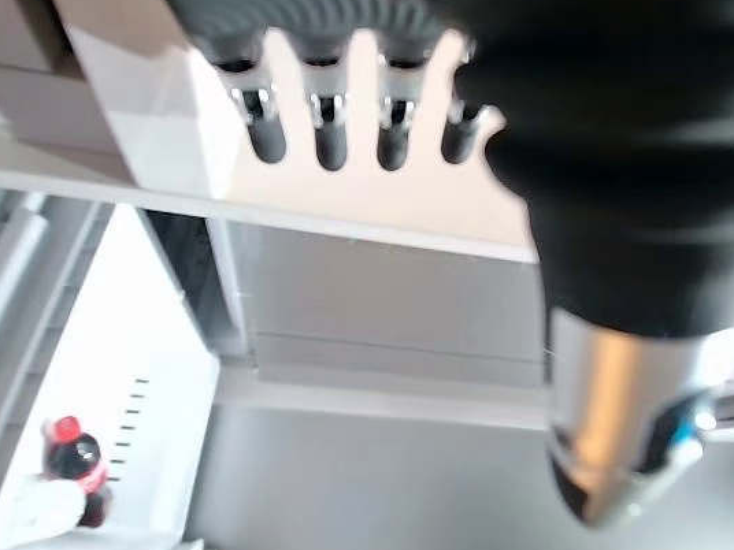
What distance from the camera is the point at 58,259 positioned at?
0.335 meters

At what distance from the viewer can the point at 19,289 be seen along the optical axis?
32.5cm

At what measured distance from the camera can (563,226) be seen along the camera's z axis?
0.067 meters

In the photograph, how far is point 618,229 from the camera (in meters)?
0.062

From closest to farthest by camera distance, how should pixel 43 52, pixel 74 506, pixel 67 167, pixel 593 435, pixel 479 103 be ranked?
pixel 479 103
pixel 593 435
pixel 43 52
pixel 67 167
pixel 74 506

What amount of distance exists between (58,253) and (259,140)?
279 millimetres

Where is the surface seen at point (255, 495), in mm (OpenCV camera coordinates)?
(-238, 469, 907)

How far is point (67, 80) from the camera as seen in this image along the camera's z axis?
0.207m

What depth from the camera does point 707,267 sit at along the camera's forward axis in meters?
0.061

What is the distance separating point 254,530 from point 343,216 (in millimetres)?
869

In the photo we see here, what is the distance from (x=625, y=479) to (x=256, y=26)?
0.416 ft

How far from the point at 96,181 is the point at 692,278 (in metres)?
0.273

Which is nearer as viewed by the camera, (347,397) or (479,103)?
(479,103)

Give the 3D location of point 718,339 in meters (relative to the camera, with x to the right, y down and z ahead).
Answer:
(0.058, 0.011, 0.070)

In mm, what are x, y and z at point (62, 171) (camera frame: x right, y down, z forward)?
(-167, -57, 243)

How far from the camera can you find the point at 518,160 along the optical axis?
0.067 metres

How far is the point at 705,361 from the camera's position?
0.073 metres

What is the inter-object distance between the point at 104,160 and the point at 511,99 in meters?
0.252

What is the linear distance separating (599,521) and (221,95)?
217 mm

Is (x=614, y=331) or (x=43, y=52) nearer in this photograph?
(x=614, y=331)

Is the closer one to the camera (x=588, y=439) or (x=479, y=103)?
(x=479, y=103)

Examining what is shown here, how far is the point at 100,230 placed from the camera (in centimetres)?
35.1

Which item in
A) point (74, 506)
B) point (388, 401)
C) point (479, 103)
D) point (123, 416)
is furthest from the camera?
point (388, 401)
